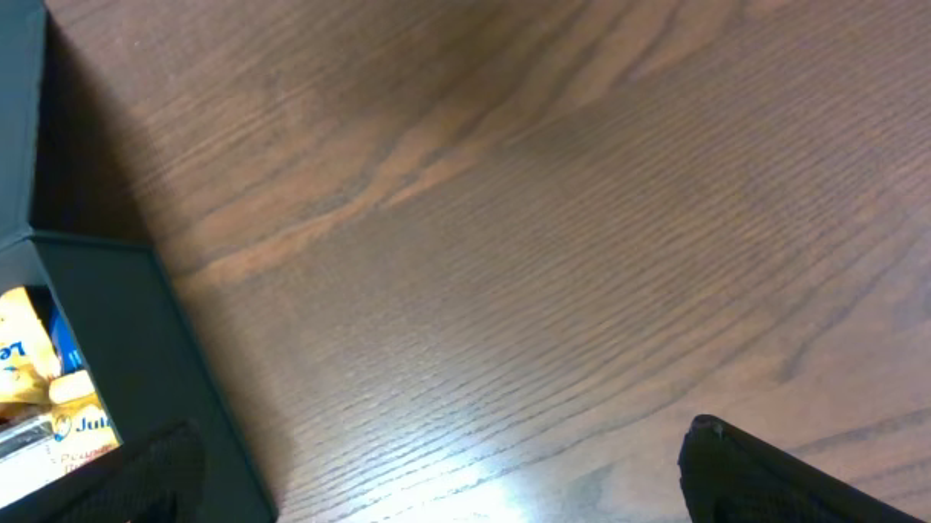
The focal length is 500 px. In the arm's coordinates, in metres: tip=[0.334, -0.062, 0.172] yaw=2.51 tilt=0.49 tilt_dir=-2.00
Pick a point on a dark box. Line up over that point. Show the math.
Dark box: at (101, 276)
Where the gripper would land: (472, 352)
Offset right in the picture ≈ -0.184 m
Offset up in the picture ≈ 0.040 m
Picture right, in the arm's axes = (cos(yaw), sin(yaw)) = (cos(2.51), sin(2.51)) = (-0.807, 0.590)
Picture up, in the arm's axes = (-sin(yaw), cos(yaw)) = (-0.590, -0.807)
Move = offset right × picture right + offset up × picture up = -0.184 × (-0.807, 0.590) + 0.040 × (-0.590, -0.807) = (0.125, -0.141) m
Goal = tip + move = (0.334, -0.062) + (0.125, -0.141) = (0.459, -0.203) m
Distance to move = √(0.125² + (-0.141)²) = 0.188 m
Lined up to begin with (within 0.02 m)? 0.188 ≥ 0.02, so no
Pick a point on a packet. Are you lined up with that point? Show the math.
Packet: at (14, 366)
Where the gripper would land: (472, 352)
Offset right in the picture ≈ -0.234 m
Offset up in the picture ≈ -0.007 m
Picture right, in the arm's axes = (cos(yaw), sin(yaw)) = (cos(2.51), sin(2.51)) = (-0.807, 0.590)
Picture up, in the arm's axes = (-sin(yaw), cos(yaw)) = (-0.590, -0.807)
Move = offset right × picture right + offset up × picture up = -0.234 × (-0.807, 0.590) + (-0.007) × (-0.590, -0.807) = (0.193, -0.132) m
Goal = tip + move = (0.334, -0.062) + (0.193, -0.132) = (0.527, -0.194) m
Distance to move = √(0.193² + (-0.132)²) = 0.234 m
Lined up (within 0.02 m)? 0.234 ≥ 0.02, so no
